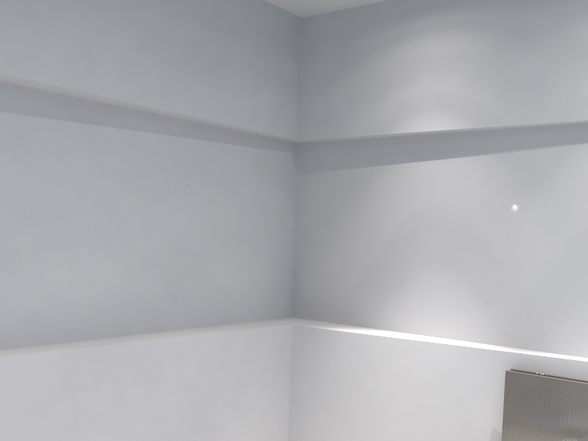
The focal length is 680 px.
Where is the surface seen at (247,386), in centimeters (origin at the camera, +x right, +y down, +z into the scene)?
(-25, 90, 363)

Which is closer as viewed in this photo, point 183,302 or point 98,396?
point 98,396

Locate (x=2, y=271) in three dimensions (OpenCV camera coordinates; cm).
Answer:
(-120, 21, 273)

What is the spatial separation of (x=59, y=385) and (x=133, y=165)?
109 centimetres

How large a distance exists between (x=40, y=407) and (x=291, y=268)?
190 centimetres

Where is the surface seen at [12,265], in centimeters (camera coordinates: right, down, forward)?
(-117, 19, 277)

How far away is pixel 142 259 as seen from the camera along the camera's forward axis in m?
3.32

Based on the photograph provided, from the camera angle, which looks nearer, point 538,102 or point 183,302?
point 538,102

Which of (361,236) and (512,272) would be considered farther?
(361,236)

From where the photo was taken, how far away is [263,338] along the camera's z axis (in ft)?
12.2

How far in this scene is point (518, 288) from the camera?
340 cm

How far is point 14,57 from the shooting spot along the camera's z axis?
262 centimetres

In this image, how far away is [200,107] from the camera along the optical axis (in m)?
3.46

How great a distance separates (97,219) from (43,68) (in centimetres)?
73

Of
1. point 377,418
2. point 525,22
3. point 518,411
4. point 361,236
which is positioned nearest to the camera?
point 518,411

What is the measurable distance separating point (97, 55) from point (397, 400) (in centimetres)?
227

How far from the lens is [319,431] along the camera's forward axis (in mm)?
3790

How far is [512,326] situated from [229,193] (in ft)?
5.40

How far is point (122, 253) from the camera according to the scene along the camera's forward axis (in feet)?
10.5

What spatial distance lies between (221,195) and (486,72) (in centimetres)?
153

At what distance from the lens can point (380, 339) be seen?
362 cm

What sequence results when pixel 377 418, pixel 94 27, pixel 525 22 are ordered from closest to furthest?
pixel 94 27
pixel 525 22
pixel 377 418

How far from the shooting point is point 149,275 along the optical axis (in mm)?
3351
